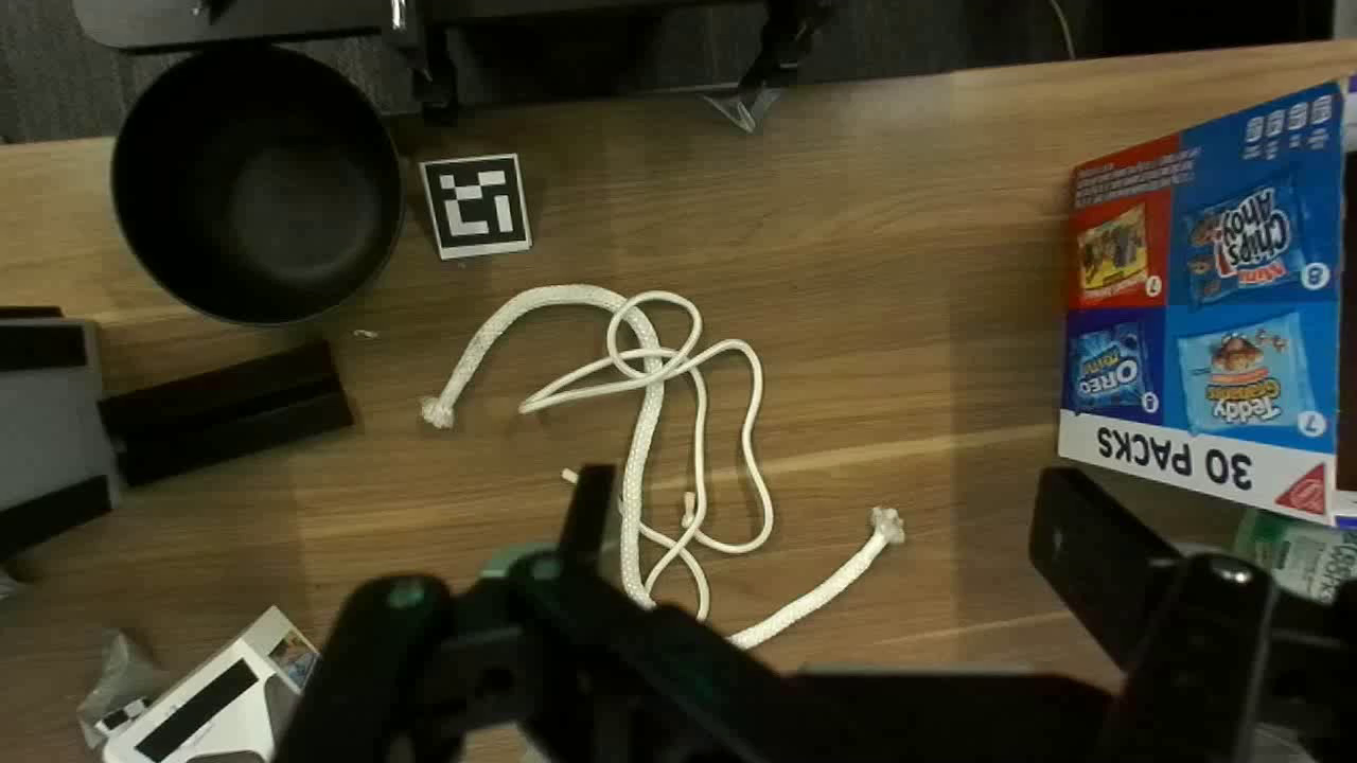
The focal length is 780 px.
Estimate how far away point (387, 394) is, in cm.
57.1
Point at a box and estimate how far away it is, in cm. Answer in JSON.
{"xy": [1203, 409], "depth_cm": 50.2}
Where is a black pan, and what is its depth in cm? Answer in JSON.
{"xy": [257, 165], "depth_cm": 53.5}
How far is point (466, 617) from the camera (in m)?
0.112
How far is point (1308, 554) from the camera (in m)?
0.616
